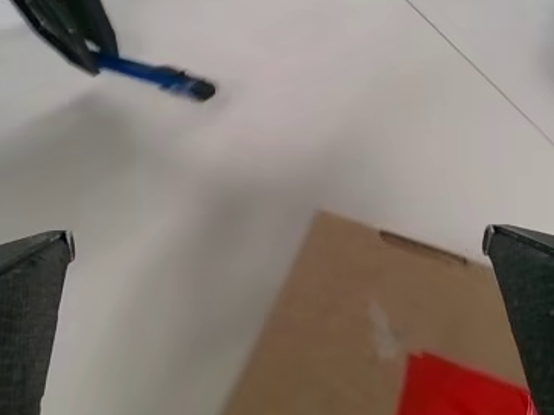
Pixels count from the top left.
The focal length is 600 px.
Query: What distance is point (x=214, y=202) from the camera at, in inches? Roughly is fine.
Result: 12 inches
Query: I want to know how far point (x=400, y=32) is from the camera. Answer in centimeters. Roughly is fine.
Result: 45 centimeters
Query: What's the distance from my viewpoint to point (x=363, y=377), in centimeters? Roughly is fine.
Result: 19 centimeters
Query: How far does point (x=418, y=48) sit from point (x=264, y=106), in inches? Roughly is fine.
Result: 6 inches
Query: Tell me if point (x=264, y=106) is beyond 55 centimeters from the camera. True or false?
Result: false
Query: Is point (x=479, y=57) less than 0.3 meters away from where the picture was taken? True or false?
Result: false
